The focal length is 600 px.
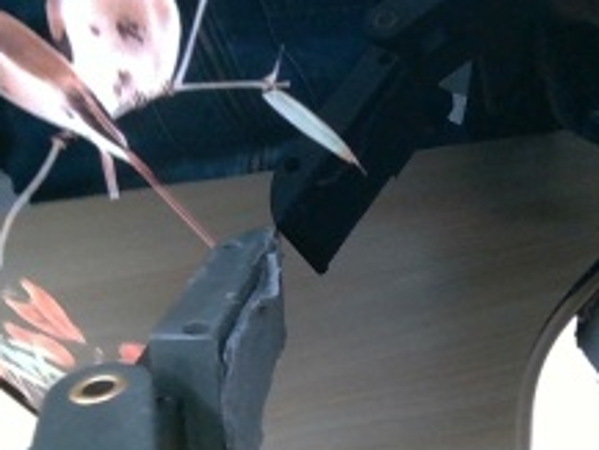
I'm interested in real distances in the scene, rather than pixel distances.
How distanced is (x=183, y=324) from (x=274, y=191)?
0.031 m

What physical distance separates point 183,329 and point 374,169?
36 mm

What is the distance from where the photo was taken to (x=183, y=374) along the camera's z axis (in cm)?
7.1

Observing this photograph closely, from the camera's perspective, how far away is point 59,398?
6.7 cm

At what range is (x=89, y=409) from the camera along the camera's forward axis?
6.5 cm

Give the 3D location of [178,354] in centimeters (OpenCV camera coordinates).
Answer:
(-1.3, 1.5, 7.1)

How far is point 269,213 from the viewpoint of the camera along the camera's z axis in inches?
3.94

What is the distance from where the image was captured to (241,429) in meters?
0.076

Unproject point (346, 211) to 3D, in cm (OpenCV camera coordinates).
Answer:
(0.8, -0.2, 9.3)

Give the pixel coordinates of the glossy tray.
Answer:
[420, 351]

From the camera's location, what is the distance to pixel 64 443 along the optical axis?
0.200 ft

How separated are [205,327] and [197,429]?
1.2cm

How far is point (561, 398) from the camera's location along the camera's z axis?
0.691ft

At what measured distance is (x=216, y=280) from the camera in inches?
3.32
